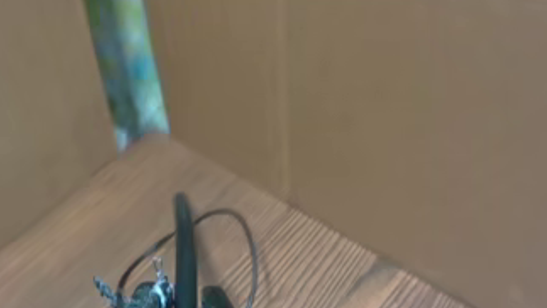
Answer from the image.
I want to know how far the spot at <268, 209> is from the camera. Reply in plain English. The depth is 726 millimeters.
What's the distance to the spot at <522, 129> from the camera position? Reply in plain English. The spot at <522, 129> sits about 457 millimeters away.
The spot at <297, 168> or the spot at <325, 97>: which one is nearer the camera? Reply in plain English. Pretty sure it's the spot at <325, 97>.
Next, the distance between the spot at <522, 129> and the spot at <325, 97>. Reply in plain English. About 181 millimeters, straight-line.
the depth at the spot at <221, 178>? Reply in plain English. Close to 764 millimeters.
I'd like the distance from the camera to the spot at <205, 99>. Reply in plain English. Approximately 700 millimeters.
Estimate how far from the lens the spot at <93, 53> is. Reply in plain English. That's 669 millimeters.
